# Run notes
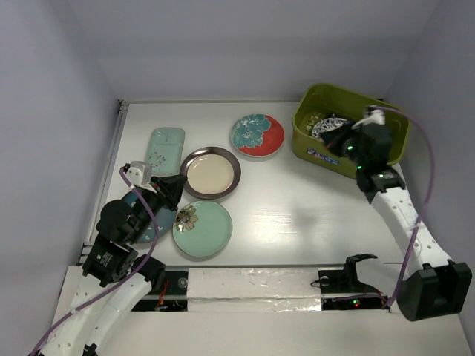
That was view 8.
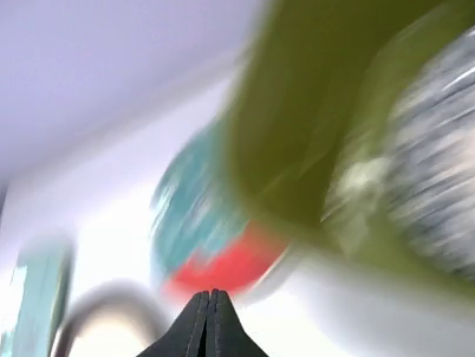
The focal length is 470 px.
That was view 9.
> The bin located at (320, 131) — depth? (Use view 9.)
approximately 34.9 centimetres
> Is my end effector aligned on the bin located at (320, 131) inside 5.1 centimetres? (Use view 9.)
no
